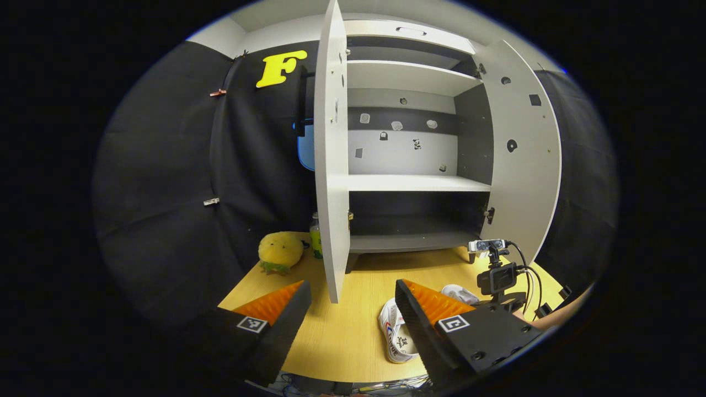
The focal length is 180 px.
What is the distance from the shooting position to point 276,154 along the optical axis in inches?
32.70

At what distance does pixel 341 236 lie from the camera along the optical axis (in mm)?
340

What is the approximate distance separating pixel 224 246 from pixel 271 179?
0.545 metres

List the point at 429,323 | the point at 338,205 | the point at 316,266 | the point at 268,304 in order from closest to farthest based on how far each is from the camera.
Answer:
the point at 429,323 < the point at 268,304 < the point at 338,205 < the point at 316,266

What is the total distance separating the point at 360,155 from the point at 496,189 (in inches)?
21.53

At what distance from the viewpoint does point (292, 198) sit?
906mm

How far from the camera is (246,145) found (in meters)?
0.798

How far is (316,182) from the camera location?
21.9 cm

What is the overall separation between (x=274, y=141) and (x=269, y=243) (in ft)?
1.939

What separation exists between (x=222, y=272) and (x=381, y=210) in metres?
1.007

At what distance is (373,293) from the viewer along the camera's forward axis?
1.465 ft

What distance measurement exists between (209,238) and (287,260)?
1.882 feet

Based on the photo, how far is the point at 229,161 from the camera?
0.809 m

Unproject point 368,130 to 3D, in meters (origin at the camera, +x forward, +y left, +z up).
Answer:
(0.684, -0.064, 0.331)

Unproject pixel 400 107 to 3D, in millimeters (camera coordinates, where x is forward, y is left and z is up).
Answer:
(639, -200, 451)

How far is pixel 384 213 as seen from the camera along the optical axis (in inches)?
29.88

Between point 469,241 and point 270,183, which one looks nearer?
point 469,241

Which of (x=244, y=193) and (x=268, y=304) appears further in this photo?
(x=244, y=193)

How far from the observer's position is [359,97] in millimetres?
640

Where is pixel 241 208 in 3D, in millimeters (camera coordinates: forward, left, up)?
(857, 633, -49)

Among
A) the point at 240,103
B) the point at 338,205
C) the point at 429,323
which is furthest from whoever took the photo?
the point at 240,103

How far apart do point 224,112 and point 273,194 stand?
2.213ft
